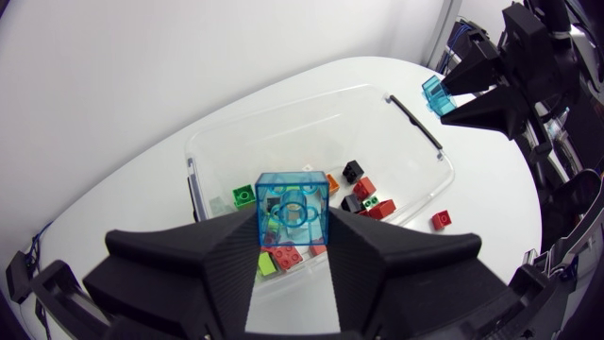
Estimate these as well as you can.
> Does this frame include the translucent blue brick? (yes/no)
Yes
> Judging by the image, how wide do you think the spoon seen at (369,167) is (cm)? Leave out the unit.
Not in view
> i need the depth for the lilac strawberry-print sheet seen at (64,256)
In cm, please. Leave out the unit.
Can't see any lilac strawberry-print sheet
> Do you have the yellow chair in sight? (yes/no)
No
